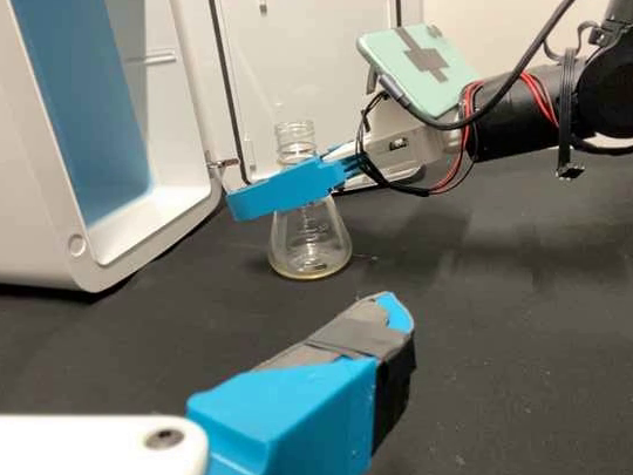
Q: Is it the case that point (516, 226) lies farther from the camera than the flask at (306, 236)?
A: yes
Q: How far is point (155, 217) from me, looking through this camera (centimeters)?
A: 59.9cm
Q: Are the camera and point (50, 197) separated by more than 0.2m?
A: yes
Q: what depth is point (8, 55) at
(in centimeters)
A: 39.0cm
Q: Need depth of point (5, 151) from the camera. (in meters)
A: 0.414m
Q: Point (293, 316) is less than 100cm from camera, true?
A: yes
